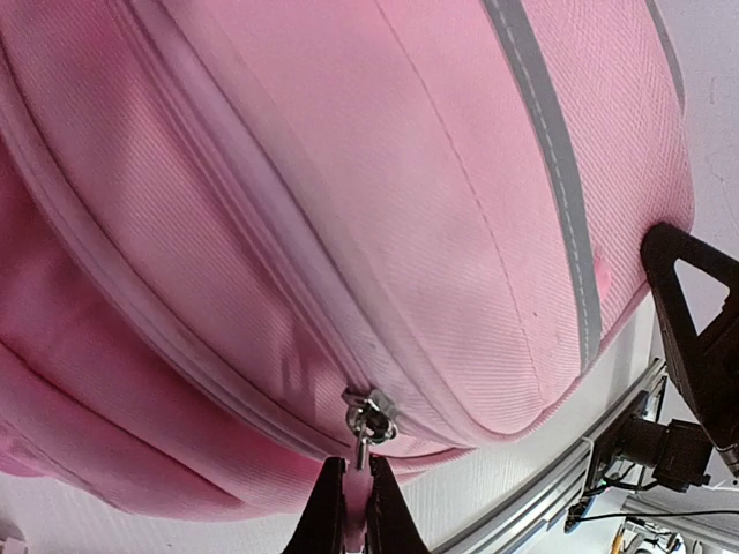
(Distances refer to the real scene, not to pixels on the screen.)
The estimated distance from the point at (685, 158) to the point at (172, 177) is 0.165 m.
The estimated distance from the point at (245, 479) to the point at (524, 477) is 0.309 m.
The estimated distance from the point at (214, 356) to the point at (672, 371) is 0.183 m.
Of the point at (672, 371) and the point at (685, 158), the lower depth value goes to the point at (685, 158).
Of the point at (214, 356) and the point at (245, 479), the more distant from the viewpoint is the point at (245, 479).
The point at (642, 233) appears at a camera distance of 0.118 m.
In the depth comparison of the point at (172, 177) and the point at (524, 477), the closer one is the point at (172, 177).
